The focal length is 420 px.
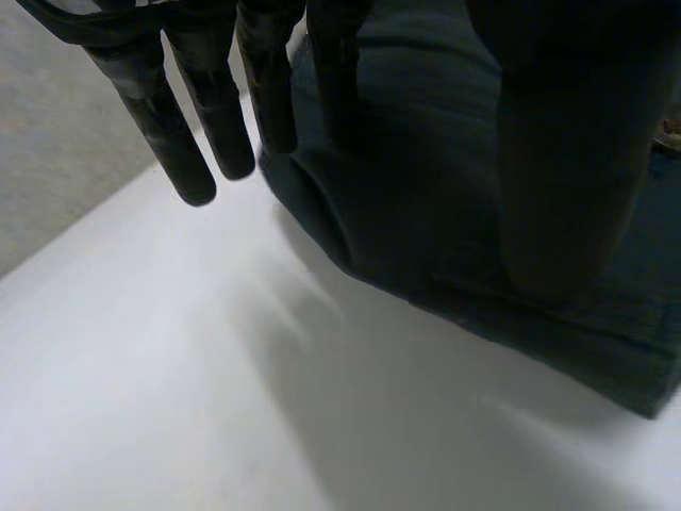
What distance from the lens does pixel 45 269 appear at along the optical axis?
51.6cm

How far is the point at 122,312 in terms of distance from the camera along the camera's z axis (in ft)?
1.058

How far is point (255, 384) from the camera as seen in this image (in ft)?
0.662

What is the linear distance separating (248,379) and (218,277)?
4.05 inches

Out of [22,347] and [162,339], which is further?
[22,347]

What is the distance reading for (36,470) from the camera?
23.4 centimetres

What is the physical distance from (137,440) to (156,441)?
0.015 meters

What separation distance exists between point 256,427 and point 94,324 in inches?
8.69

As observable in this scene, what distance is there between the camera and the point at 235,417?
19.2 cm

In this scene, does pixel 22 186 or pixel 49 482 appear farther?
pixel 22 186

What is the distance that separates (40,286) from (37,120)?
0.235m

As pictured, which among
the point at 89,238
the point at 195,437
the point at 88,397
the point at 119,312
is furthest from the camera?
the point at 89,238

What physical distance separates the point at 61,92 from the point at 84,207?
6.20 inches

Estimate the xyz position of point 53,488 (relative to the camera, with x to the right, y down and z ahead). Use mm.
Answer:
(-150, 120, 216)

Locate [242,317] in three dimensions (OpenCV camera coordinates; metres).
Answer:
(-0.058, 0.034, 0.244)

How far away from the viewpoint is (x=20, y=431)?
272mm

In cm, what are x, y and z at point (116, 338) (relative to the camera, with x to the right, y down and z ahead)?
(-16.2, 5.7, 29.9)

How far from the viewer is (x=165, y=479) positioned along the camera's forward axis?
185 mm

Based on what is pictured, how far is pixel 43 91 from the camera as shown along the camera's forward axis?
0.539 meters

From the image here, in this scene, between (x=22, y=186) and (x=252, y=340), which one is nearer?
(x=252, y=340)

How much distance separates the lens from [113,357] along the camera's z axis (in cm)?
28.1

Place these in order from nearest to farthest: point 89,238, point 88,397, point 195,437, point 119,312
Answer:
point 195,437 → point 88,397 → point 119,312 → point 89,238

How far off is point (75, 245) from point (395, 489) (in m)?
0.529
